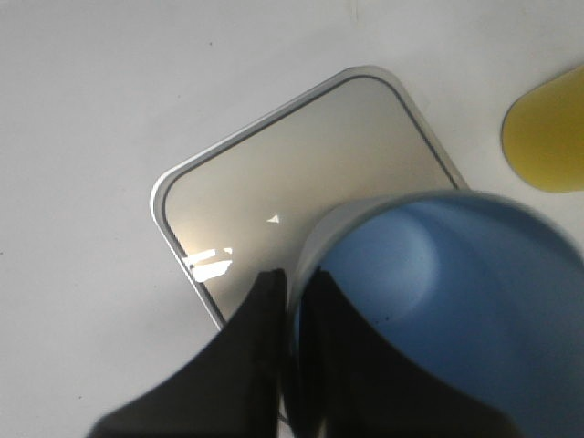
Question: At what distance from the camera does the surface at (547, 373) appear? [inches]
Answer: 5.6

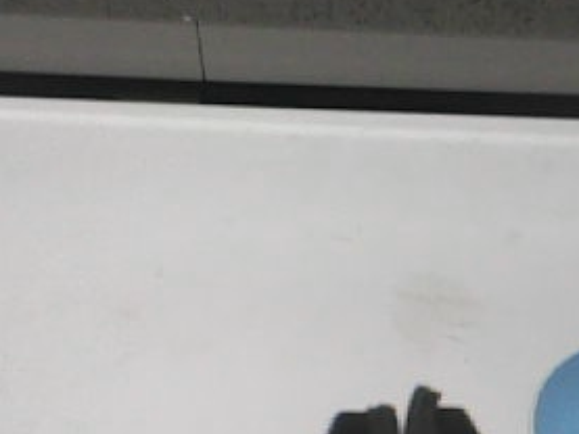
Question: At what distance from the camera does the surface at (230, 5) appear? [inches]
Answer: 19.3

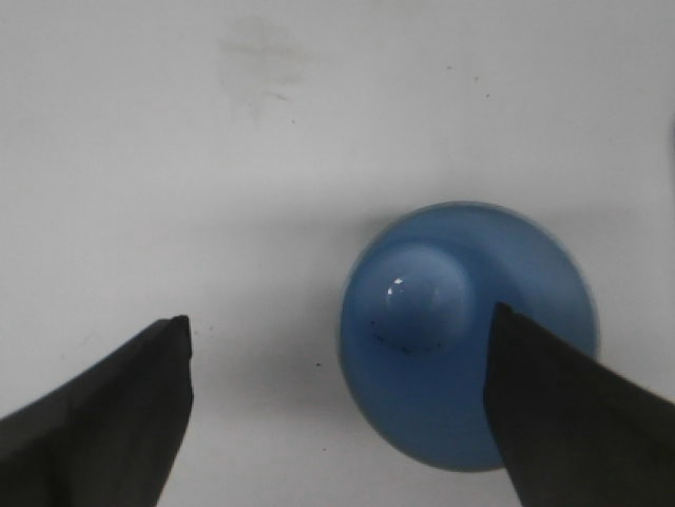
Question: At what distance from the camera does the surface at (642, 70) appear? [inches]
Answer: 9.4

